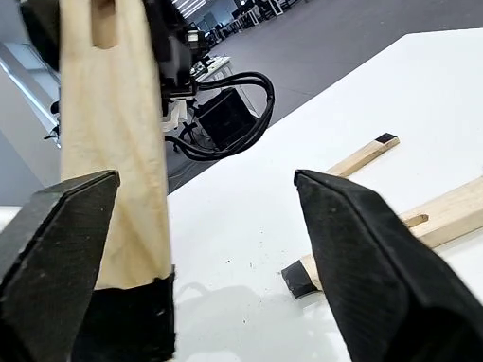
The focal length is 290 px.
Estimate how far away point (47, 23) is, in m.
0.153
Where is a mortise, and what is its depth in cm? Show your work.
Pixel: (103, 22)
Opposite edges: (90, 14), (114, 13)
Apparent span = √((114 - 90)² + (14 - 13)²) = 24 px
Actual span ≈ 1.3 cm
Depth = focal length × actual span / apparent span = 290 × 1.3 / 24 = 15.7 cm
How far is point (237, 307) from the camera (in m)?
0.341
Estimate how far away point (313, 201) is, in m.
0.088
